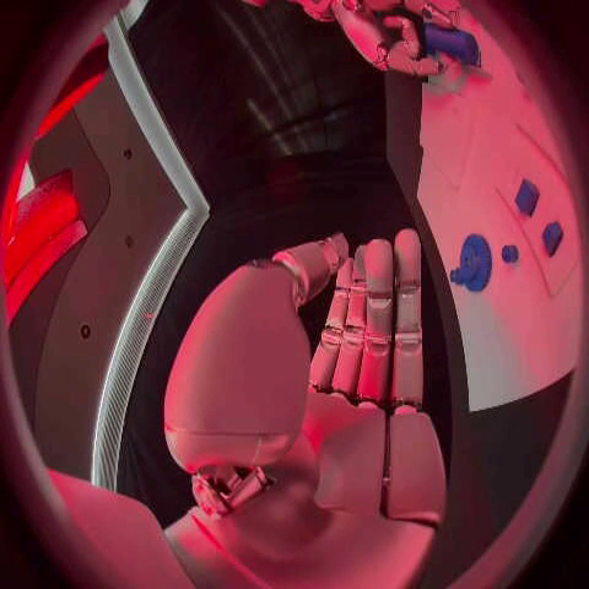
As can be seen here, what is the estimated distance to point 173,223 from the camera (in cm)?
117.6
